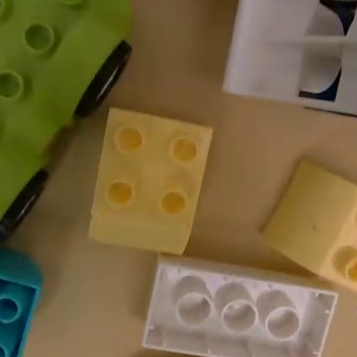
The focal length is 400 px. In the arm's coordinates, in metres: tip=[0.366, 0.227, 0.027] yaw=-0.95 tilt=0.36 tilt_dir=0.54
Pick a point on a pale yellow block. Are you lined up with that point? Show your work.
Pale yellow block: pixel (152, 180)
Where the gripper would land: (167, 250)
Error right in the image ~ -0.005 m
Error up in the image ~ 0.024 m
Image right, in the arm's axes = (cos(yaw), sin(yaw)) = (cos(-0.95), sin(-0.95)) = (0.582, -0.813)
Image up, in the arm's axes = (-sin(yaw), cos(yaw)) = (0.813, 0.582)
Move = error right * image right + error up * image up = -0.005 * (0.582, -0.813) + 0.024 * (0.813, 0.582) = (0.017, 0.018) m
Goal = tip + move = (0.366, 0.227) + (0.017, 0.018) = (0.383, 0.245) m
Distance to move = sqrt(0.017**2 + 0.018**2) = 0.025 m
Lined up (within 0.02 m)? 0.025 >= 0.02, so no
